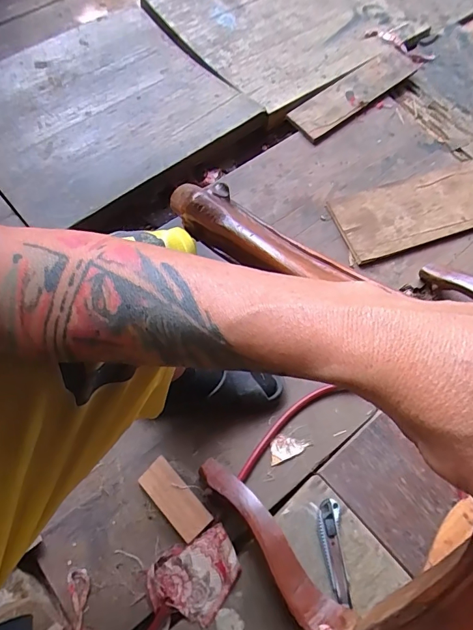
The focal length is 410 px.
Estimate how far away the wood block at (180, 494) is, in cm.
67.1
